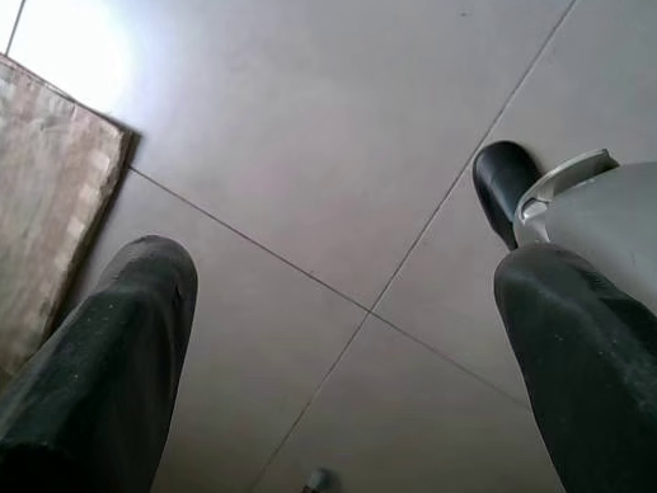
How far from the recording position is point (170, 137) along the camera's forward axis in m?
0.644

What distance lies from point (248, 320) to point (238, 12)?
1.264 ft

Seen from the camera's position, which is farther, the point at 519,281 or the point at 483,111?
the point at 483,111

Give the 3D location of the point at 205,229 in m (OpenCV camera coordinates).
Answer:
(-0.161, -0.022, 0.668)

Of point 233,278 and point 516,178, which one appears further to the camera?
point 233,278

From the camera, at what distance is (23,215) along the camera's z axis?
0.695m

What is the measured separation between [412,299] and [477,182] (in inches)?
6.47

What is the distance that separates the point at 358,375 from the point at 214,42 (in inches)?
18.06

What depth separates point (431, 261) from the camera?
0.639m

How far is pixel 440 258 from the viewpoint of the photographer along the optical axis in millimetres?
636

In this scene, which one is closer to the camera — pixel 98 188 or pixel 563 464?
pixel 563 464

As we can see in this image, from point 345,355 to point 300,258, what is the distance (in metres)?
0.144

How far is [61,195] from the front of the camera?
26.67 inches

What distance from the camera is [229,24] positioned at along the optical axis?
1.968 feet

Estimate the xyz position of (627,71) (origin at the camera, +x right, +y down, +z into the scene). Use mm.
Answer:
(320, -188, 559)

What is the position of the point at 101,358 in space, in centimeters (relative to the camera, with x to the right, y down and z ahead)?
(-2.7, 1.3, 6.0)

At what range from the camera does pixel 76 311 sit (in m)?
0.069

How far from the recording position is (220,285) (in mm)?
684

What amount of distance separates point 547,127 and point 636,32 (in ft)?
0.415

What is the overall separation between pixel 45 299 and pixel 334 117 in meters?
0.482

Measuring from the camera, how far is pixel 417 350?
2.194 ft

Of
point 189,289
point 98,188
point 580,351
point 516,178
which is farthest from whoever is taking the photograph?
point 98,188

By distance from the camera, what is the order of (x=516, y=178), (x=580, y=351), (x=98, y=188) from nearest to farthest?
(x=580, y=351)
(x=516, y=178)
(x=98, y=188)
